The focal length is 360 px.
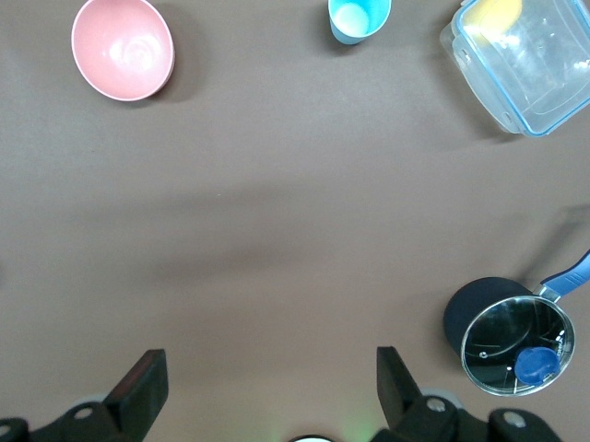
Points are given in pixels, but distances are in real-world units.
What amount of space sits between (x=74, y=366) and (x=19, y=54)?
1.744 ft

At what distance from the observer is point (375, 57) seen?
0.522 m

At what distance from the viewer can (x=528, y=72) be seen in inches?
19.57

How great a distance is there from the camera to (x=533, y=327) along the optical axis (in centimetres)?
54.2

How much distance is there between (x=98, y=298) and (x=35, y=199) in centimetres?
19.4

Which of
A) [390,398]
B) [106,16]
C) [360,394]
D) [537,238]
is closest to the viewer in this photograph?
[390,398]

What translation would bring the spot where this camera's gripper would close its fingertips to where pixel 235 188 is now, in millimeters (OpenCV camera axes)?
(-88, -114, 406)

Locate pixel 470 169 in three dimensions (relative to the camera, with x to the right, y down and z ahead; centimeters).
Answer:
(27.2, -8.3, 55.7)

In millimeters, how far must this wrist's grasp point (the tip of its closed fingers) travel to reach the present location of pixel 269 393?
558

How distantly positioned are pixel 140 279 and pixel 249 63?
396mm

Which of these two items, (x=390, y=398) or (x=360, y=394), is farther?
(x=360, y=394)

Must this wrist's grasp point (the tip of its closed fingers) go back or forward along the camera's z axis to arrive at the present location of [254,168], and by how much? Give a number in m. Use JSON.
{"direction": "forward", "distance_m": 0.399}

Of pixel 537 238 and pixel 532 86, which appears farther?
pixel 537 238

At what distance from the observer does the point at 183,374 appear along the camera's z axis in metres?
0.651

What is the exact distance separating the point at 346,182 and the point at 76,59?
41.5 cm

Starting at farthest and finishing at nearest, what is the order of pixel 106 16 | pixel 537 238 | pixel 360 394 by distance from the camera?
pixel 360 394 → pixel 537 238 → pixel 106 16

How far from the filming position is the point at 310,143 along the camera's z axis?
1.810 feet

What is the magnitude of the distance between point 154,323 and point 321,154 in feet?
1.356

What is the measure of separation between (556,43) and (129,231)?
0.698m

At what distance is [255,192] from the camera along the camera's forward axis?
0.571m

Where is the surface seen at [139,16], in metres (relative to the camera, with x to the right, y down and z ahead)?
(-0.218, -0.286, 0.489)

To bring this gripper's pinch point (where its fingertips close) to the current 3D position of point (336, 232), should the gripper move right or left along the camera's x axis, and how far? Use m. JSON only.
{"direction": "right", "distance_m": 0.075}

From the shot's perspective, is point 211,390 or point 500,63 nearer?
point 500,63

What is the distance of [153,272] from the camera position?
606 mm

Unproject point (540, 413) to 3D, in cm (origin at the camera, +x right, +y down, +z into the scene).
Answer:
(45.3, 35.7, 65.9)

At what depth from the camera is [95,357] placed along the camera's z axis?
0.646m

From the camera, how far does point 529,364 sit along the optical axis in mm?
526
